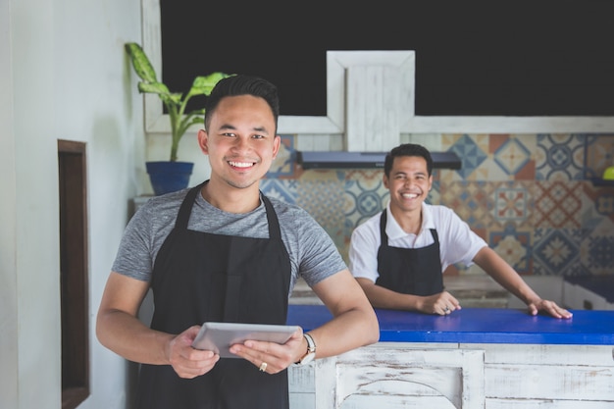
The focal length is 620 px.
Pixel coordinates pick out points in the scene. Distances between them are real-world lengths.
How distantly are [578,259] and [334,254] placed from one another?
3.44 metres

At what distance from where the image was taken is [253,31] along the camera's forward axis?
429 centimetres

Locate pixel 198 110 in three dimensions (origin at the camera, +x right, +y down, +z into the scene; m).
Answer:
(-0.72, -0.63, 4.15)

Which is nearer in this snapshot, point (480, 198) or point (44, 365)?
point (44, 365)

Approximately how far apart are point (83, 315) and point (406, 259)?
5.45 ft

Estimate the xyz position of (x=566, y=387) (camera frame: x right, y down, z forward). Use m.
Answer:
(0.87, 0.61, 2.09)

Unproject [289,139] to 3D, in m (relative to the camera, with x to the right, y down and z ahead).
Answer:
(-0.12, -0.46, 4.39)

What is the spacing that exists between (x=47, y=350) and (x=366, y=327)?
1302mm

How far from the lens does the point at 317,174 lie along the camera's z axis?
443 cm

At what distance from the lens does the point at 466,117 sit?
172 inches

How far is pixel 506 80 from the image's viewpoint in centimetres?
439

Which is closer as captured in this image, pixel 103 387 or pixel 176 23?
pixel 103 387

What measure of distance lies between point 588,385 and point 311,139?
106 inches

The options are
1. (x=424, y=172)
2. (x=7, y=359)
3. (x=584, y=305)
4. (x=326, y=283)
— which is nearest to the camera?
(x=326, y=283)

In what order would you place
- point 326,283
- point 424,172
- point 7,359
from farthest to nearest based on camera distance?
point 424,172 > point 7,359 > point 326,283

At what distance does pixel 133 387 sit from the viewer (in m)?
4.05

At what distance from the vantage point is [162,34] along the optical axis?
4320mm

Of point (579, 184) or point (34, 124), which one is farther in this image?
point (579, 184)

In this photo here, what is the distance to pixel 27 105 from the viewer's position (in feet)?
6.76

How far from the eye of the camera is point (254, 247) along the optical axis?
153cm

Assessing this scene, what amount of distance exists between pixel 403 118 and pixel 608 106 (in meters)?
1.47

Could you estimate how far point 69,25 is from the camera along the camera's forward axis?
293 cm

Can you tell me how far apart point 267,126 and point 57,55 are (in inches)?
64.6
